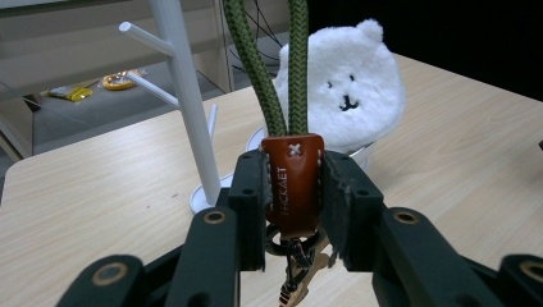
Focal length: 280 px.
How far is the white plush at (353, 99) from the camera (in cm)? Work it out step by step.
Real span ≈ 12.1 cm
Edge pixels: (339, 27), (363, 143)
Span in the image = √((363 - 339)² + (143 - 27)²) = 118 px
Depth = focal length · real span / span in the image = 280 · 12.1 / 118 = 28.7 cm
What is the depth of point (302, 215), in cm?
10.2
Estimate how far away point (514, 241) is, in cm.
28.4
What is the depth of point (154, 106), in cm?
179.2
